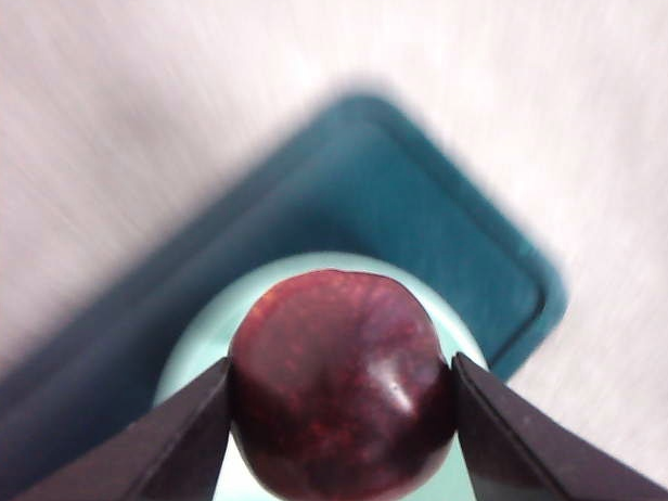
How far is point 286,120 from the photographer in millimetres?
268

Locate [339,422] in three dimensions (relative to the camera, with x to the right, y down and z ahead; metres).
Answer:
(0.001, 0.035, 0.099)

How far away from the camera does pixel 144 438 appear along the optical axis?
85mm

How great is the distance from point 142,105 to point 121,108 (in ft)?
0.034

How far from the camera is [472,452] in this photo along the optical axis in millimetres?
104

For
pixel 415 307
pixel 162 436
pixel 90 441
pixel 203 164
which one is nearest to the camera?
pixel 162 436

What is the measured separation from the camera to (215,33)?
0.902 ft

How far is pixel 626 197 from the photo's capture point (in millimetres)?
276

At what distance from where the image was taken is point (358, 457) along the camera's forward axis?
0.099 metres

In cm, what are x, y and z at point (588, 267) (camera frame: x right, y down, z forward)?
(13.8, 0.9, 26.5)

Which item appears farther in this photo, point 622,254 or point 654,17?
point 654,17

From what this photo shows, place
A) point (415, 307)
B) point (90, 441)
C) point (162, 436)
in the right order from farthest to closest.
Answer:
point (90, 441), point (415, 307), point (162, 436)

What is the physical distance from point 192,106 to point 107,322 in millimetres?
118

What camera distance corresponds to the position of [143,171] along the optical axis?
0.255m

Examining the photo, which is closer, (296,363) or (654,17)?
(296,363)

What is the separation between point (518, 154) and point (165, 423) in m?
0.245

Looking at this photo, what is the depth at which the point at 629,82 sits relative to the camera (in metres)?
0.293

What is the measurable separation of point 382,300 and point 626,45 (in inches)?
11.26

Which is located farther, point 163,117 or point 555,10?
point 555,10

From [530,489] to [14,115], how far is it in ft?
0.928

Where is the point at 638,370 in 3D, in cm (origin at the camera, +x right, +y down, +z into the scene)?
(15.9, 6.3, 25.5)

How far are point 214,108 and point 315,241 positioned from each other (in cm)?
9.0

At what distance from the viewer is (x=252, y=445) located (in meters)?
0.107
